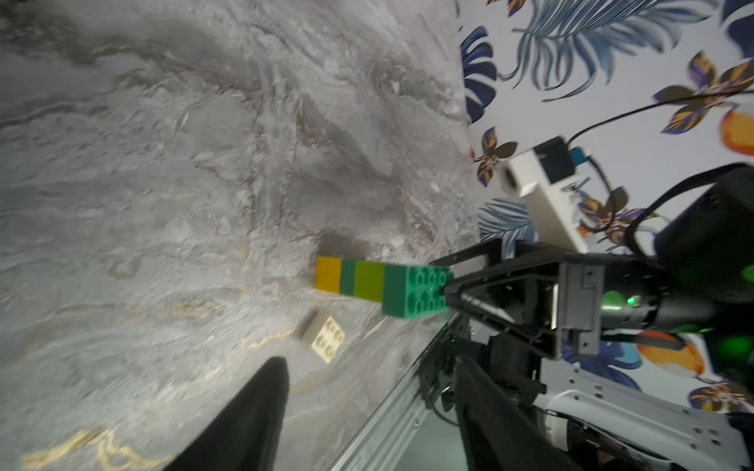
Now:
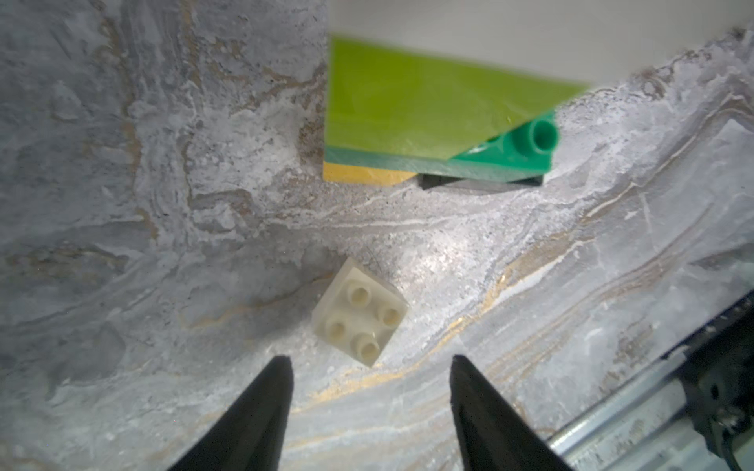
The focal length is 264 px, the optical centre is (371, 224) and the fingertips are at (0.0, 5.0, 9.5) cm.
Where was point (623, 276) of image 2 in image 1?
[403, 326]
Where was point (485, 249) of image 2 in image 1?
[364, 312]
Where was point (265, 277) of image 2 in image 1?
[283, 321]
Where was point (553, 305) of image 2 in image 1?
[382, 339]
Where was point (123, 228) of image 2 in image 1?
[230, 290]
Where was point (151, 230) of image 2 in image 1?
[242, 293]
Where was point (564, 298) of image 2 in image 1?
[386, 336]
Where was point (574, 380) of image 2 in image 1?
[386, 377]
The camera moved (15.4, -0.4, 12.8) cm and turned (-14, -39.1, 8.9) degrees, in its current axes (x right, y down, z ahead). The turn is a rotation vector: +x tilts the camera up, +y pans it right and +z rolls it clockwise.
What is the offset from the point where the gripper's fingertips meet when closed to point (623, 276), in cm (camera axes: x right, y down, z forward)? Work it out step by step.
Same point in image 1: (403, 326)
Lens distortion: small, but non-square pixels can throw off triangulation
Estimated depth: about 17.0 cm
Right of the camera: about 16.3 cm
Down from the camera: about 3.2 cm
From the fingertips = (right, down, depth) - fingertips = (16.3, 3.2, 17.0) - (0.0, 5.0, 9.5) = (16.3, -1.8, 7.5) cm
If I closed now, would that point be between the fingertips? no
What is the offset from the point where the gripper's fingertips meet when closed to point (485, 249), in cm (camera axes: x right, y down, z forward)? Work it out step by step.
Same point in image 1: (364, 312)
Lens distortion: small
Without the rotation = (364, 312) rotated by (14, 39.1, -8.9) degrees = (582, 240)
Parallax in x = 582 - 485 = 97 px
Pixels from centre = 582 - 371 = 211 px
Depth = (focal length * move right - pixels from centre * move ahead) / parallax = (264 * 15.4 - 211 * 12.8) / 97 = (4065.6 - 2700.8) / 97 = 1364.8 / 97 = 14.1 cm
Right of the camera = (x - centre x) * depth / focal length = (485 - 371) * 14.1 / 264 = 6.1 cm
Down from the camera = (y - centre y) * depth / focal length = (249 - 224) * 14.1 / 264 = 1.3 cm
From the fingertips = (right, down, depth) - fingertips = (6.1, 1.3, 14.1) - (0.0, 5.0, 9.5) = (6.1, -3.7, 4.6) cm
If I closed now, would that point be between the fingertips? no
